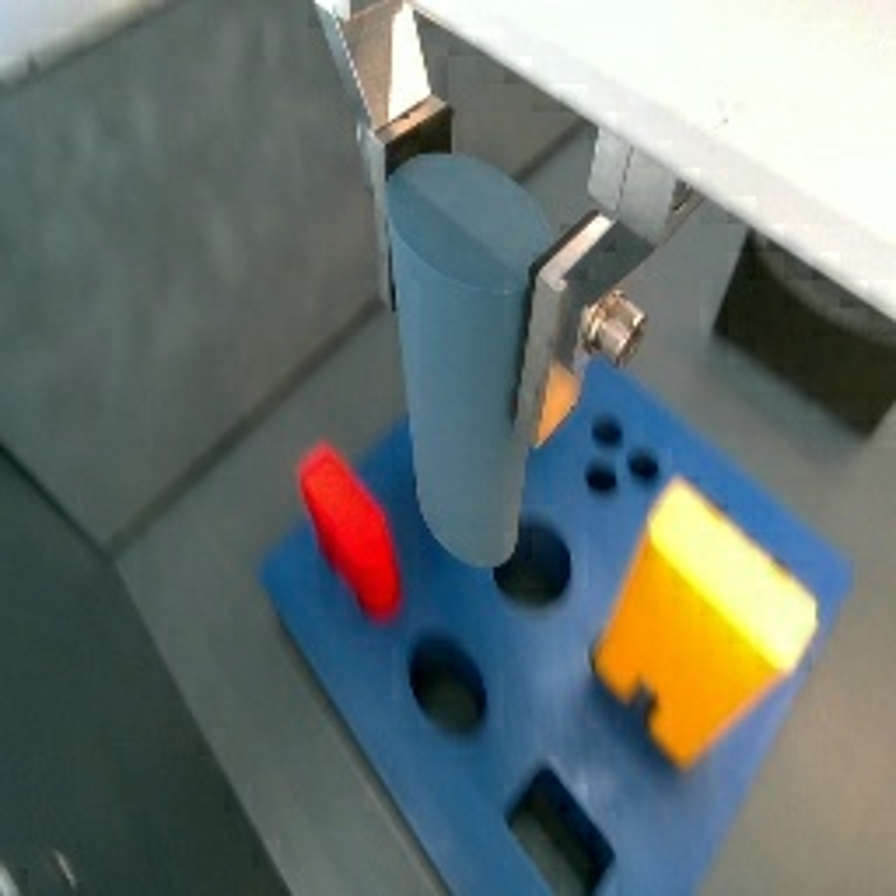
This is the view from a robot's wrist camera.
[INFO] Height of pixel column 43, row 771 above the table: 11.0 centimetres.
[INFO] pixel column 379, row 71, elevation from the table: 25.1 centimetres.
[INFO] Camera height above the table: 31.7 centimetres.
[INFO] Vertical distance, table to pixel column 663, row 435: 4.9 centimetres.
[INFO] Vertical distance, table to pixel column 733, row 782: 4.8 centimetres.
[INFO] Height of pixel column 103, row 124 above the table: 13.5 centimetres.
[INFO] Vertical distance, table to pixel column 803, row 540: 4.8 centimetres.
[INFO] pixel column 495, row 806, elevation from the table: 4.9 centimetres.
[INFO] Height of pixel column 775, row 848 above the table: 0.0 centimetres.
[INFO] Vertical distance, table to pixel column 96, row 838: 9.8 centimetres.
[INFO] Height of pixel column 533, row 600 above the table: 0.0 centimetres.
